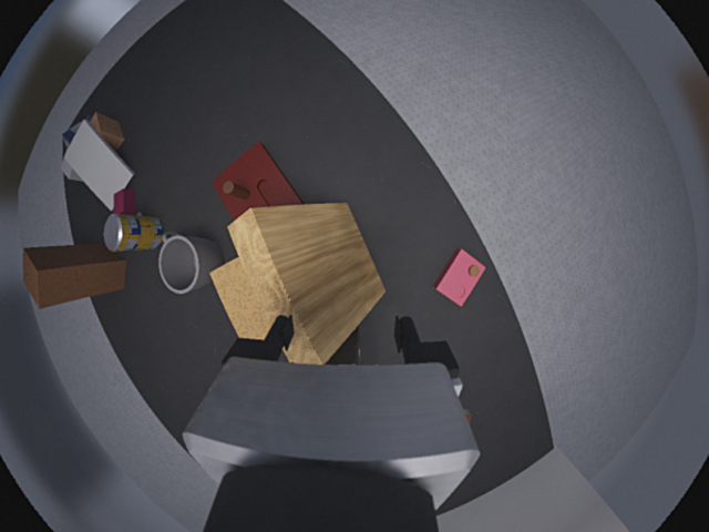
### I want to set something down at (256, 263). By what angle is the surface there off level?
23°.

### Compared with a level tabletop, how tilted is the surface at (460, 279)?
1°.

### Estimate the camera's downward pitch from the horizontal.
85°.

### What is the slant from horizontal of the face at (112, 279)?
90°.

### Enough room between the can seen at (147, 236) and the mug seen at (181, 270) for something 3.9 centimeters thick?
Yes.

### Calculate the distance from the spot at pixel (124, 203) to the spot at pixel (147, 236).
13.6 centimeters.

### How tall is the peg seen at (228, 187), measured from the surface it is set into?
5.9 centimeters.

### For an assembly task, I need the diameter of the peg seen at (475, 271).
1.8 centimeters.

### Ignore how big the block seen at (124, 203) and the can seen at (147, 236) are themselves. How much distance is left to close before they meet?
5.8 centimeters.

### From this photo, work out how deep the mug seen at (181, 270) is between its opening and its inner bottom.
8.6 centimeters.

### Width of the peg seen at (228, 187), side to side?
1.8 centimeters.

